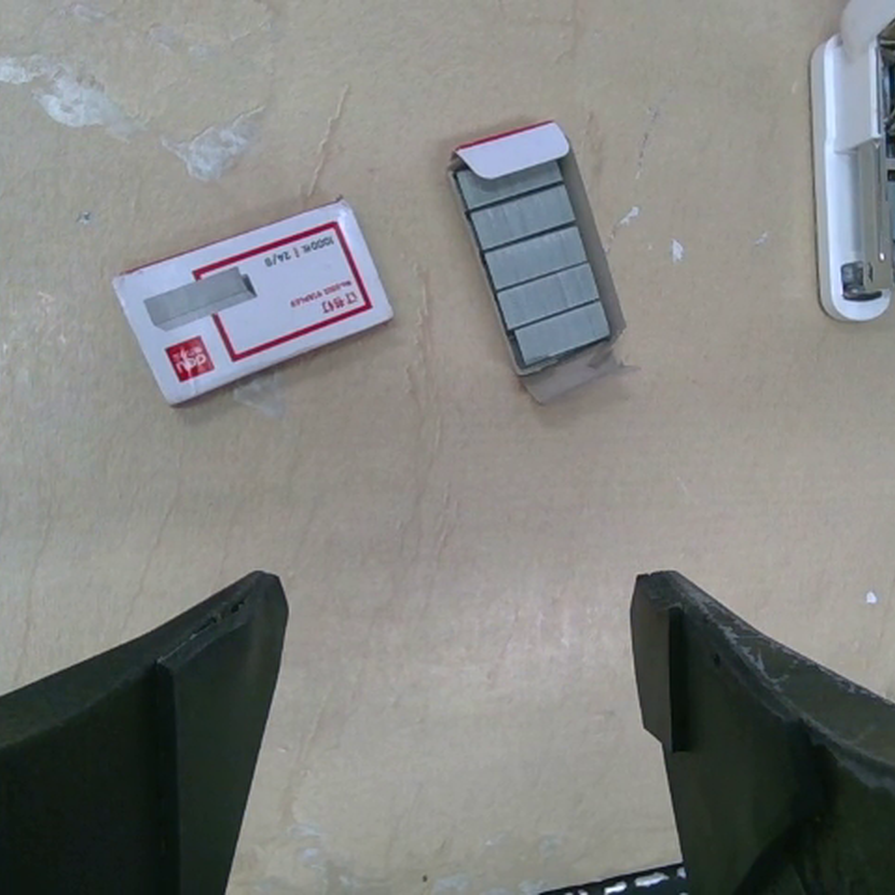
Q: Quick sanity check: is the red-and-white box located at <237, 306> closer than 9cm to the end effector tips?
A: No
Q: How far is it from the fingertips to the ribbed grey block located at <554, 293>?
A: Approx. 14.1cm
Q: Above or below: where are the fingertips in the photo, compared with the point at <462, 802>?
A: Above
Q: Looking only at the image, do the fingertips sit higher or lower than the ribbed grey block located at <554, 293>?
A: Lower
